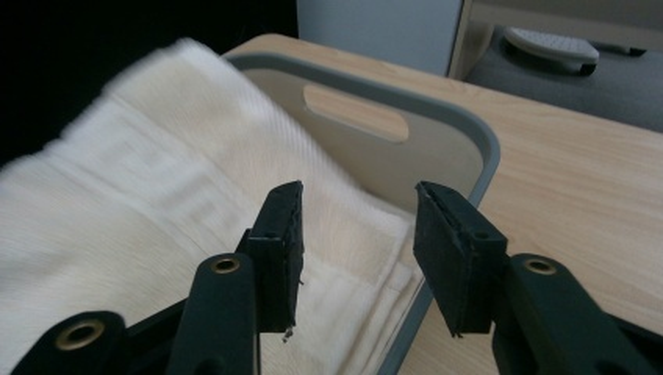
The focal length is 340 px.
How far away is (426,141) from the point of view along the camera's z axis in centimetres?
20.2

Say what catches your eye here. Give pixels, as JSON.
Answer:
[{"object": "towel", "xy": [158, 205]}]

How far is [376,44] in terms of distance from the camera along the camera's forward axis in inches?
52.78

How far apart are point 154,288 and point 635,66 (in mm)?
2018

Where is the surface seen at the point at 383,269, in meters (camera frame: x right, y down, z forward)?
(0.034, 0.051, 0.212)

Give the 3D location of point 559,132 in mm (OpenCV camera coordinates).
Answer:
(208, -51, 306)

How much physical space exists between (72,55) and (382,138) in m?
0.82

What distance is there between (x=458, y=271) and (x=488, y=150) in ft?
0.35

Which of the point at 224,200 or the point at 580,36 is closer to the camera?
the point at 224,200

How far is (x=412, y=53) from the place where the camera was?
51.89 inches

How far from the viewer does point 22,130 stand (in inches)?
28.07

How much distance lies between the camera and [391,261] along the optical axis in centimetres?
21.6

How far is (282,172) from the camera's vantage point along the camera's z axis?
24.7 cm

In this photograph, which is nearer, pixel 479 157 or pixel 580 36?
pixel 479 157

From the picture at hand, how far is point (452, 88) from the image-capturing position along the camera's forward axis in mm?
367

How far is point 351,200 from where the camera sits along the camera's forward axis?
9.95 inches
